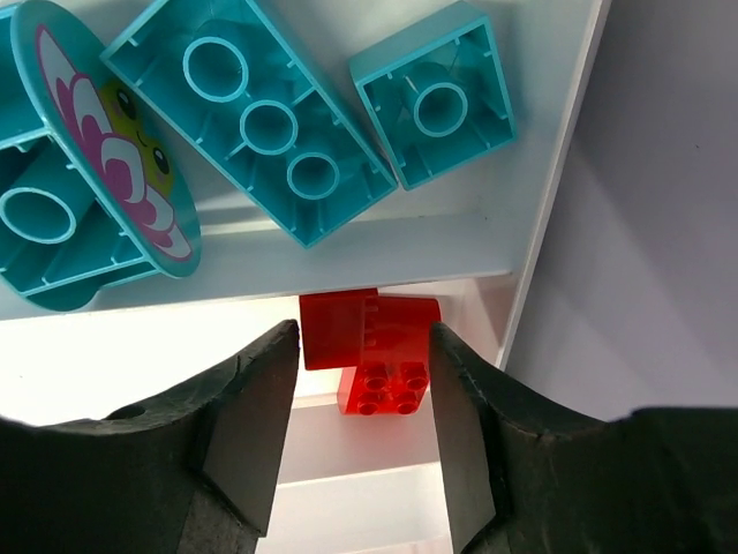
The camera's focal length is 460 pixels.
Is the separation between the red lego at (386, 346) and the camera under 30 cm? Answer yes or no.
Yes
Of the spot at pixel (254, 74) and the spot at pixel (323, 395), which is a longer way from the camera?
The spot at pixel (323, 395)
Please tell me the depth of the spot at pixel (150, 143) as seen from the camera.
Approximately 11 cm
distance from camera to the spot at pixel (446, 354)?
Approximately 11 cm
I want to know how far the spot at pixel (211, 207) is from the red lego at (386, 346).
Approximately 8 cm
